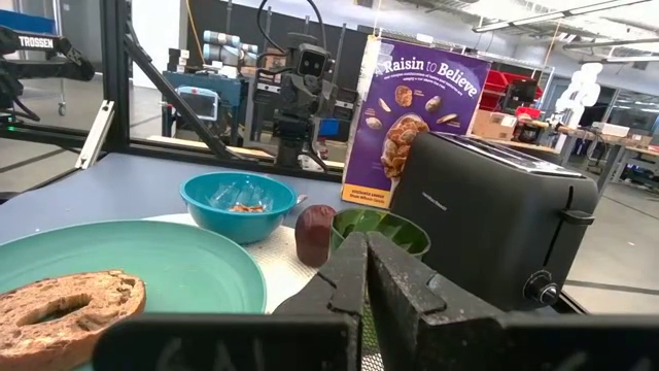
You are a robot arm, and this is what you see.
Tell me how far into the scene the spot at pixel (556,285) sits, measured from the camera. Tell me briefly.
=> The distance between the lens and the spot at pixel (556,285) is 36.9 centimeters.
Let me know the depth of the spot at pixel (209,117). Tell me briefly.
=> From the lens, the spot at pixel (209,117) is about 261.1 centimeters away.
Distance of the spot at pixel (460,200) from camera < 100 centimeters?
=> Yes
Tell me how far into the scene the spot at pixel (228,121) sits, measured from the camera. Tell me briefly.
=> Along the camera's viewing axis, the spot at pixel (228,121) is 283.6 centimeters out.
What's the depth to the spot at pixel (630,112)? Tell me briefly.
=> The spot at pixel (630,112) lies at roughly 438.0 centimeters from the camera.
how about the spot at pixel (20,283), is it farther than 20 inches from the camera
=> No
